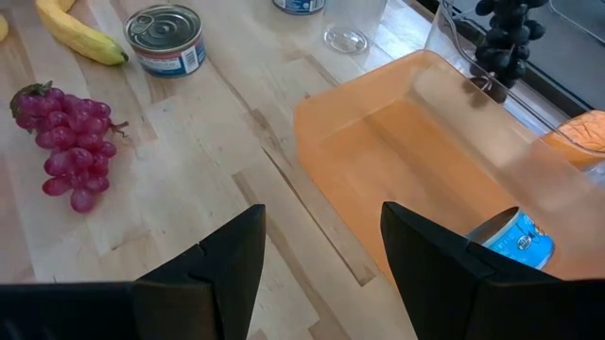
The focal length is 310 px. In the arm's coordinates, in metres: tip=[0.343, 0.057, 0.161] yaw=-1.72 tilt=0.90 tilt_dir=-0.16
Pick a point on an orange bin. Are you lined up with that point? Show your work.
Orange bin: at (406, 161)
Spot straight below the gripper: (308, 296)
Error right in the picture ≈ 0.109 m
Error up in the picture ≈ 0.139 m
Picture right, in the arm's axes = (cos(yaw), sin(yaw)) = (cos(-1.72), sin(-1.72)) = (-0.149, -0.989)
Picture up, in the arm's axes = (-sin(yaw), cos(yaw)) = (0.989, -0.149)
Move = error right × picture right + error up × picture up = 0.109 × (-0.149, -0.989) + 0.139 × (0.989, -0.149) = (0.121, -0.129) m
Goal = tip + move = (0.343, 0.057) + (0.121, -0.129) = (0.464, -0.072) m
Length of the move = √(0.121² + (-0.129)²) = 0.177 m
Lined up (within 0.02 m)? 0.177 ≥ 0.02, so no
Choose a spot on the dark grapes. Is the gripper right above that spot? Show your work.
Dark grapes: at (500, 35)
Spot straight below the gripper: (308, 296)
Error right in the picture ≈ 0.191 m
Error up in the picture ≈ 0.234 m
Picture right, in the arm's axes = (cos(yaw), sin(yaw)) = (cos(-1.72), sin(-1.72)) = (-0.149, -0.989)
Picture up, in the arm's axes = (-sin(yaw), cos(yaw)) = (0.989, -0.149)
Move = error right × picture right + error up × picture up = 0.191 × (-0.149, -0.989) + 0.234 × (0.989, -0.149) = (0.203, -0.224) m
Goal = tip + move = (0.343, 0.057) + (0.203, -0.224) = (0.546, -0.167) m
Length of the move = √(0.203² + (-0.224)²) = 0.302 m
Lined up (within 0.02 m)? 0.302 ≥ 0.02, so no
